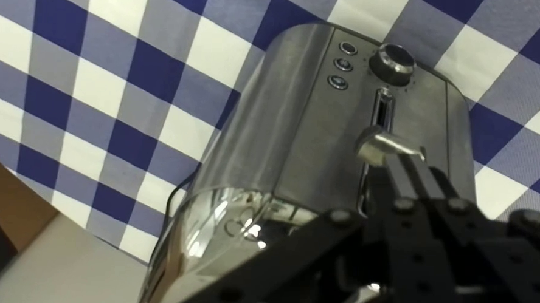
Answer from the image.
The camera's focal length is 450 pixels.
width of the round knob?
about 1.0 inches
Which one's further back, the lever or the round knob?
the round knob
